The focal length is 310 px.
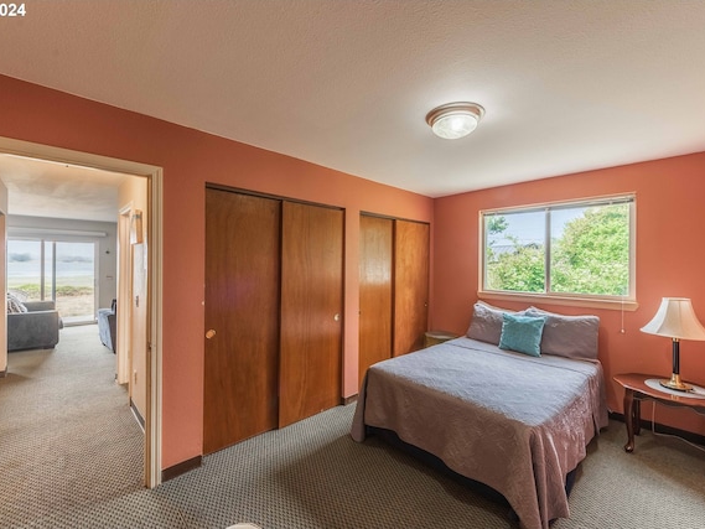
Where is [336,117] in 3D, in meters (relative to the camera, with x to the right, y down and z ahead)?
(-0.10, -0.98, 2.07)

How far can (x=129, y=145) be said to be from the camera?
6.70 ft

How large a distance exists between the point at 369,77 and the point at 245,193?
145cm

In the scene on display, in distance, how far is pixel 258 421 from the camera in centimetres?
273

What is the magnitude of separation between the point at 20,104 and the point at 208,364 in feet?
6.22

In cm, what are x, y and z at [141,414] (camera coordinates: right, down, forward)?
(-191, 137, 291)

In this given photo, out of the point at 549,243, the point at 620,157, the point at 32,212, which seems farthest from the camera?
the point at 32,212

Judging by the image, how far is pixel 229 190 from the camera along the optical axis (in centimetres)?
252

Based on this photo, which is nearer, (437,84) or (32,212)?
(437,84)

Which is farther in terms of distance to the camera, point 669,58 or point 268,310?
point 268,310

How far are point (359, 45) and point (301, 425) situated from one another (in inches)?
116

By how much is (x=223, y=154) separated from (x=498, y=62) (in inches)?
77.6

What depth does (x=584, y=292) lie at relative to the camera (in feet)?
10.3

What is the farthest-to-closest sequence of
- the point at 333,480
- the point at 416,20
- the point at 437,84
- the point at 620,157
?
the point at 620,157, the point at 333,480, the point at 437,84, the point at 416,20

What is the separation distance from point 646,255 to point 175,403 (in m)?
4.09

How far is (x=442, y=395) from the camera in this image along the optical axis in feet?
6.94

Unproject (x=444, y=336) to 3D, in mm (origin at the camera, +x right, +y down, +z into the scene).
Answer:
(1206, 938, 3997)

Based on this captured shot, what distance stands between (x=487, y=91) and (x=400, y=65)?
55cm

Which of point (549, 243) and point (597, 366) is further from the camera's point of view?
point (549, 243)

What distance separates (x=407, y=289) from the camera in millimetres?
4061

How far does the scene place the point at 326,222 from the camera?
3173 mm

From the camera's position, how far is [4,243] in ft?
12.7

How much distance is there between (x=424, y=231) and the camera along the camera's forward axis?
4.34 metres
